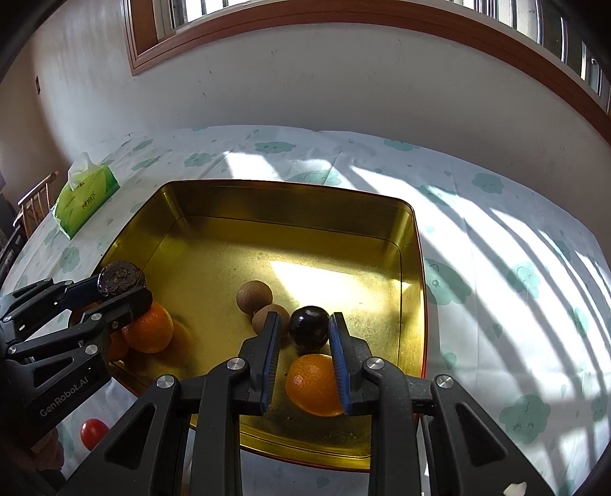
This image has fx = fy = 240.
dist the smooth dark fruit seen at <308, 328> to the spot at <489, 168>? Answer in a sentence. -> My estimate is 53.9 centimetres.
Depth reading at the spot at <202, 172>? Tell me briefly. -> About 30.2 centimetres from the camera.
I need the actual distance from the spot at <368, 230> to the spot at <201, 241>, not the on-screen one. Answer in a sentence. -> They're about 15.8 centimetres apart.
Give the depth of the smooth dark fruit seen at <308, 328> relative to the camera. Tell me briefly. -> About 13.4 centimetres from the camera.
